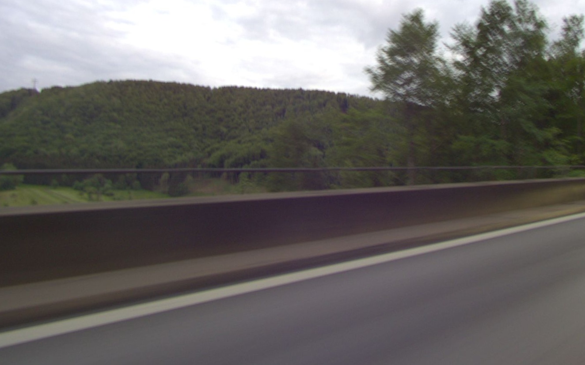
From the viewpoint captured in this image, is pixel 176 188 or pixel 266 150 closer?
pixel 176 188

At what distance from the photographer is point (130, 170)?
17.4 feet

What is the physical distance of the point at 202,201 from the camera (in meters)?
5.75

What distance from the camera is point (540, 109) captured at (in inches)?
1765

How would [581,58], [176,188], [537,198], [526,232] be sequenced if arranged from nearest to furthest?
[176,188]
[526,232]
[537,198]
[581,58]

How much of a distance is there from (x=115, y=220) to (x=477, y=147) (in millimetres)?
50729

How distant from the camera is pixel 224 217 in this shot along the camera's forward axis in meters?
5.93

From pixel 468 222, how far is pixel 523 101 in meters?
35.4

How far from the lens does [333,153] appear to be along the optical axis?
175 ft

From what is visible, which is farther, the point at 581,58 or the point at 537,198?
the point at 581,58

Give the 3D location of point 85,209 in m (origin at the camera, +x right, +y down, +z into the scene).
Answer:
(-2.22, 0.28, 4.91)

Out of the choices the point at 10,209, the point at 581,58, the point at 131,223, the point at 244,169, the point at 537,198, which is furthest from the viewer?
the point at 581,58

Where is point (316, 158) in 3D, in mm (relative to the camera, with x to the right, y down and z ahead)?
(3556, -3438, 64646)

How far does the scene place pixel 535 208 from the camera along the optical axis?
1122 cm

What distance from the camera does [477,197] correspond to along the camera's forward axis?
9804 mm

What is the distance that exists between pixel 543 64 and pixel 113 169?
56288 mm

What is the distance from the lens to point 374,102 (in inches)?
1951

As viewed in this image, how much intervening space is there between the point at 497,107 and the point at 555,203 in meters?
38.5

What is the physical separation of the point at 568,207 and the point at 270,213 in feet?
30.4

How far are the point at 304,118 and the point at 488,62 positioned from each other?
23.2m

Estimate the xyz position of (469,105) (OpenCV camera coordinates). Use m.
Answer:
(20.05, -8.43, 48.20)

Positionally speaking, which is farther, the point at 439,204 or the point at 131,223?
the point at 439,204

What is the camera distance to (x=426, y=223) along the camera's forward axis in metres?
8.50
